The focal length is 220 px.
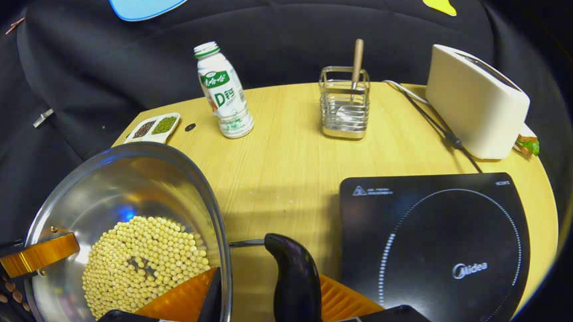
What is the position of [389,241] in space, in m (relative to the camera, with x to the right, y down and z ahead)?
(0.099, 0.081, 0.169)

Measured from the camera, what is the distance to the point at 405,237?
0.17 metres

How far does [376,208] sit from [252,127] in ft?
0.98

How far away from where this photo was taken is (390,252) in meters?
0.16

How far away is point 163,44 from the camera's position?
0.48 meters

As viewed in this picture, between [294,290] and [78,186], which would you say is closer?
[294,290]

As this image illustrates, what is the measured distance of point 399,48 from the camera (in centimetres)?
52.8

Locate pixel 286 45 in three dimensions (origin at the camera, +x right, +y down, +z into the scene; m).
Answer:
(0.014, -0.396, 0.556)

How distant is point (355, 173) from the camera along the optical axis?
299 mm

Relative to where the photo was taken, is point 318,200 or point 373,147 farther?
point 373,147

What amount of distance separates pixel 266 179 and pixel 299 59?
486 millimetres

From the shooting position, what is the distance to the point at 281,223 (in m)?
0.26

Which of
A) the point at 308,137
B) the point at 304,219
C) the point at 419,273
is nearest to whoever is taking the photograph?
the point at 419,273

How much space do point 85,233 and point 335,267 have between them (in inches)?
12.13

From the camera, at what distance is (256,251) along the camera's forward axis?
0.23m

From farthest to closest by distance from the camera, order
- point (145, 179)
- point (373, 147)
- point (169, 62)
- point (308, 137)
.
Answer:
point (169, 62) → point (308, 137) → point (373, 147) → point (145, 179)

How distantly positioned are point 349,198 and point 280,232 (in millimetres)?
97

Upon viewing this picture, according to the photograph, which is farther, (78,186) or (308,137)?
(308,137)

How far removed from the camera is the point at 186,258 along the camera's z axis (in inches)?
6.07

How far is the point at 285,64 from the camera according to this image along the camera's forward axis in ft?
1.99

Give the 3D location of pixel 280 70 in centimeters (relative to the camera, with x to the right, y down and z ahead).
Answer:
(-1.1, -32.8, 62.0)

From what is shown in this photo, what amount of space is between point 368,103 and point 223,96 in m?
0.23

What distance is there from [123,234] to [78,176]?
0.313 feet
